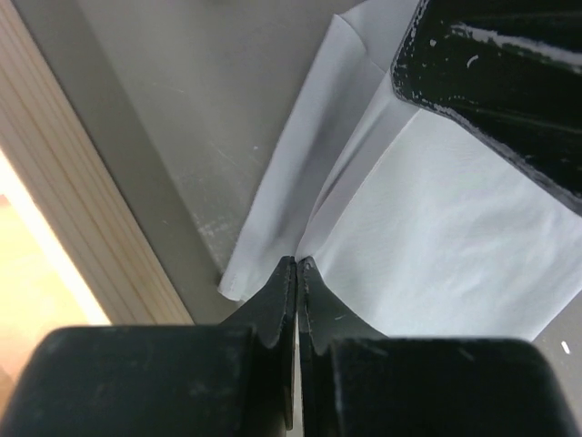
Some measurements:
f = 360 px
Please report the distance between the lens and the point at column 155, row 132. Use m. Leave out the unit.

0.148

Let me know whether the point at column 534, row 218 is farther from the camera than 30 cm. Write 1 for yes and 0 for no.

0

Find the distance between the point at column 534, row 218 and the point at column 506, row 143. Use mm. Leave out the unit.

105

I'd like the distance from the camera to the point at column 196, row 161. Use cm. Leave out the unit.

15.1

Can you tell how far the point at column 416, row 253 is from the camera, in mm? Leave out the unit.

161

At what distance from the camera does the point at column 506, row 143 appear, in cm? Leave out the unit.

7.5

